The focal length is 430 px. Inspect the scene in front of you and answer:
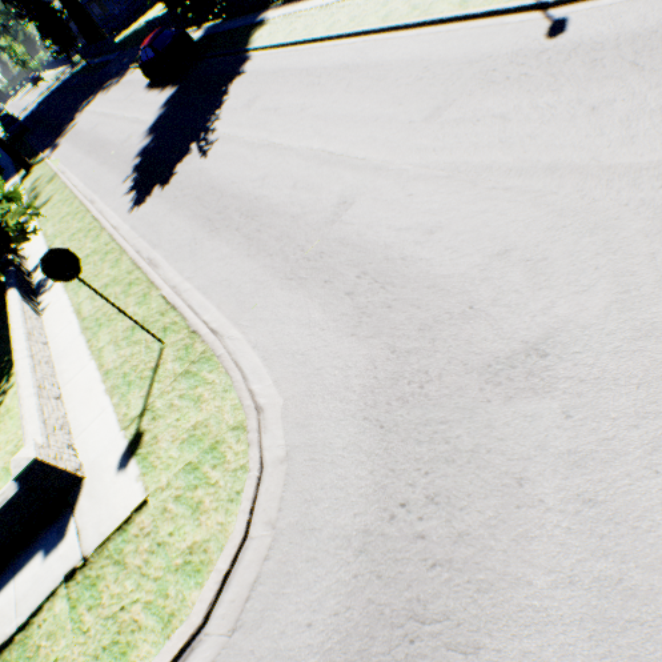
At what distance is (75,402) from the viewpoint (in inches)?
311

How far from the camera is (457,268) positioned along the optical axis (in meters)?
5.59

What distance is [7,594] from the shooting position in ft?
18.8

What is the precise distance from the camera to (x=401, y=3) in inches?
479

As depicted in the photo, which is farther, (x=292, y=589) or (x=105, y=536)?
(x=105, y=536)

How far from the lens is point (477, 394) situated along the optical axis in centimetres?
443

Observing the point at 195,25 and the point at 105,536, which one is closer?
the point at 105,536

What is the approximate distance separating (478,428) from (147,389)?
17.7ft

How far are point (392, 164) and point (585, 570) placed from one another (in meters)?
6.70

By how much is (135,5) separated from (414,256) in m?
67.5

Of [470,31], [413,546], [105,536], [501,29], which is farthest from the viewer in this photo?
[470,31]

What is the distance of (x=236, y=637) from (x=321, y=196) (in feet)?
23.2

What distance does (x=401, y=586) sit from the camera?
3.67 m

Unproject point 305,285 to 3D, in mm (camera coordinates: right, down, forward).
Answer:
(-416, -713, 6908)

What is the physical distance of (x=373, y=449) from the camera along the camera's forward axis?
459 cm

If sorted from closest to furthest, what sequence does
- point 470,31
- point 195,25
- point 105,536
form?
1. point 105,536
2. point 470,31
3. point 195,25

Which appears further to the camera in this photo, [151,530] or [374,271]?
[374,271]

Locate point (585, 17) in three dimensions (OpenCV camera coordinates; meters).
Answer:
(4.33, -5.32, 7.67)

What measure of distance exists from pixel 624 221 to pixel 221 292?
243 inches

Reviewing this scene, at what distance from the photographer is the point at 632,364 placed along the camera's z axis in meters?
3.93

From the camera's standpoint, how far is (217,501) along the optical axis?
5.03 metres

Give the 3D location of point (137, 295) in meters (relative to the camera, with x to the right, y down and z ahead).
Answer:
(-4.26, -0.77, 9.32)

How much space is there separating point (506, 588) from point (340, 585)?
4.83 ft
